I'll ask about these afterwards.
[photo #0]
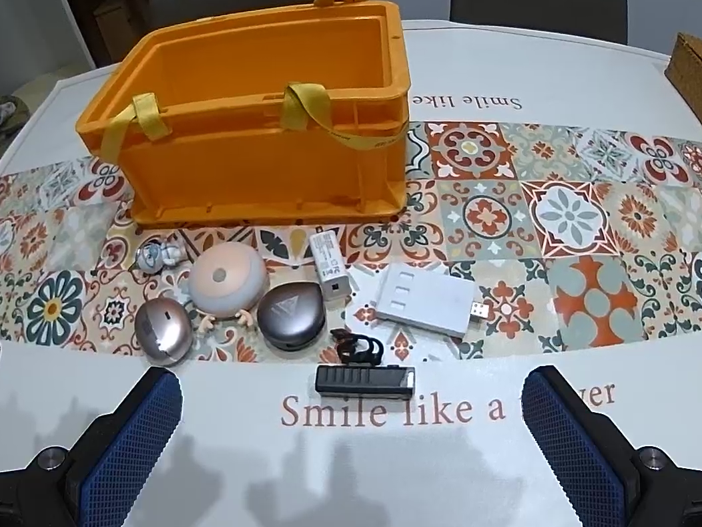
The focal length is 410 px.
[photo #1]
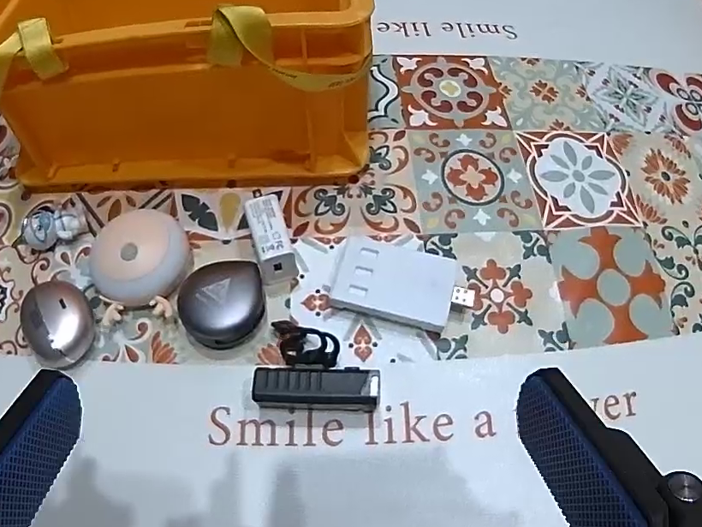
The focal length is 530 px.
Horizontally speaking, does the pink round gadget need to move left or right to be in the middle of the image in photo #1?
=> right
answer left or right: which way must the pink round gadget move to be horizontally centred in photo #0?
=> right
